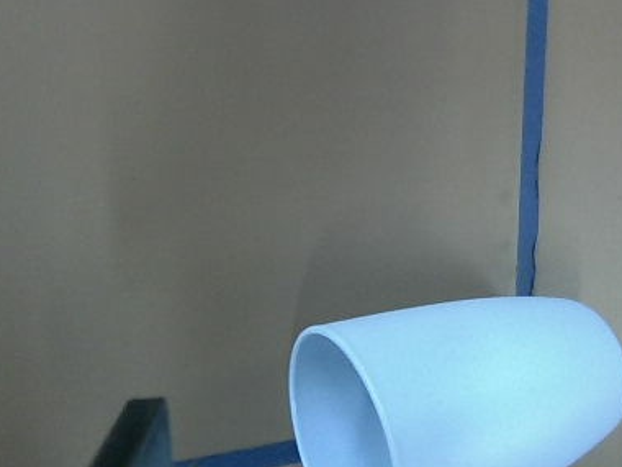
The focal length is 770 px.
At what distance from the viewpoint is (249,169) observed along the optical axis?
0.268 m

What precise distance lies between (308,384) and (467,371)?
0.213ft

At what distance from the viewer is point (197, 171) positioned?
0.862 feet

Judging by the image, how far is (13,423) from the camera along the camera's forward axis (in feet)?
0.835

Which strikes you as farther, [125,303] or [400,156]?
[400,156]

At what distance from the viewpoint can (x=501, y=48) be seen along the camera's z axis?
0.294 meters

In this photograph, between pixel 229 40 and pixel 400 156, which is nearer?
pixel 229 40

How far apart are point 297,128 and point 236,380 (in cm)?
9.3

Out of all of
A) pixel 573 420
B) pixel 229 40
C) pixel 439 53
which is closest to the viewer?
pixel 573 420

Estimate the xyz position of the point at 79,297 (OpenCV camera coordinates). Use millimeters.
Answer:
(-76, 21, 256)

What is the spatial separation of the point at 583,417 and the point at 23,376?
0.182 m

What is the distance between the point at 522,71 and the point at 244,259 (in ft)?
0.433

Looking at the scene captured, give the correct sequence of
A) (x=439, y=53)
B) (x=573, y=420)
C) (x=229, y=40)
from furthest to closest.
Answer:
1. (x=439, y=53)
2. (x=229, y=40)
3. (x=573, y=420)

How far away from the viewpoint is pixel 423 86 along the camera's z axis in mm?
285

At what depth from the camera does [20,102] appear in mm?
242

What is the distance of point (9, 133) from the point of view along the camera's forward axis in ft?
0.795

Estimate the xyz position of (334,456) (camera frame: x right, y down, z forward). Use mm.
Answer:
(8, 77, 264)

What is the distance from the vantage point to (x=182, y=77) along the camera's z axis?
25.7 cm

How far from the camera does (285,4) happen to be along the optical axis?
0.265 meters

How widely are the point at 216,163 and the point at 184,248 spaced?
0.103 feet

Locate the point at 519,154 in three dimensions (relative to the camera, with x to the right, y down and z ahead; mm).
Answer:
(83, -31, 303)

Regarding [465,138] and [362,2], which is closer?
[362,2]

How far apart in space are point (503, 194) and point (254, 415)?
0.424 ft
